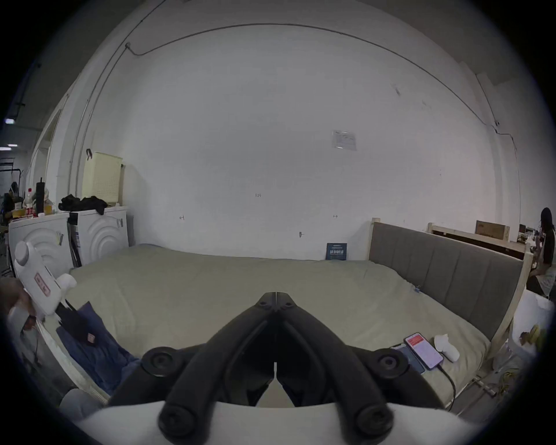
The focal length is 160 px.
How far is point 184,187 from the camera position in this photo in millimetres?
1181

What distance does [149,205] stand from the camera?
118.7 centimetres

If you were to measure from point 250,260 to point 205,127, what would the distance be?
1126mm

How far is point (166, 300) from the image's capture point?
51.1 centimetres

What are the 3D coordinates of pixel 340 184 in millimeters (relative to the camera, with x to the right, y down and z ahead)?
(492, -301, 1206)

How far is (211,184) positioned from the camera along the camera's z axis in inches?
46.64

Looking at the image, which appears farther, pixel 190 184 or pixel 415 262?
pixel 190 184

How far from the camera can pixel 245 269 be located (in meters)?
0.95

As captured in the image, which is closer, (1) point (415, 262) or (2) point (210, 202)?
(1) point (415, 262)

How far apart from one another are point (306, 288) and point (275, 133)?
1096 millimetres

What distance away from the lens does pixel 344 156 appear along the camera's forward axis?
46.57 inches

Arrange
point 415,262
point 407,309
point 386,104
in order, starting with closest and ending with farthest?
point 407,309 → point 415,262 → point 386,104

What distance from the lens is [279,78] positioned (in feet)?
3.58

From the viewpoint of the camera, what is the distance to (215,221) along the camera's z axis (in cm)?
121.4

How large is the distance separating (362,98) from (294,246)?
150.5 cm

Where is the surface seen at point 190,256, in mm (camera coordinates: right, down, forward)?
(-630, 241, 1055)

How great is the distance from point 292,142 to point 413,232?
103.2 centimetres

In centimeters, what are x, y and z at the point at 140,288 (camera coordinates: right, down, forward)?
(-62.0, 29.8, 53.1)

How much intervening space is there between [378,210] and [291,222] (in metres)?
0.76

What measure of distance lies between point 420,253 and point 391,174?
866mm

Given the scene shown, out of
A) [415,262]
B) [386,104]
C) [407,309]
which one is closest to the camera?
[407,309]

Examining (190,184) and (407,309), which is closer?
(407,309)

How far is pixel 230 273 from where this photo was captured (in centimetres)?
86.4
